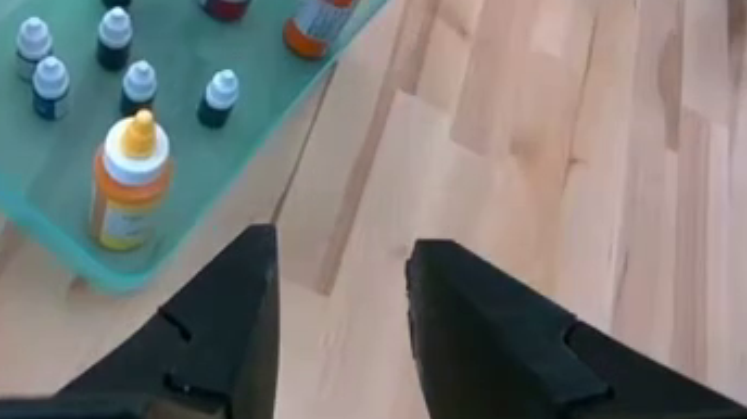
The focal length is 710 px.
- State the lateral offset of the yellow cap at (131, 174) with respect to the gripper tips. Tell me briefly.
- 77mm left.
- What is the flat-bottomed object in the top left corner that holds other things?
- A teal tray
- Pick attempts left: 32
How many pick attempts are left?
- 32 pick attempts
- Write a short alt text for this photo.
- A black gripper hovers over a wooden surface beside a teal tray of small bottles.
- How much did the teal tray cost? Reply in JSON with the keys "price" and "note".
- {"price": null, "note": "The photo can't show what the tray cost."}
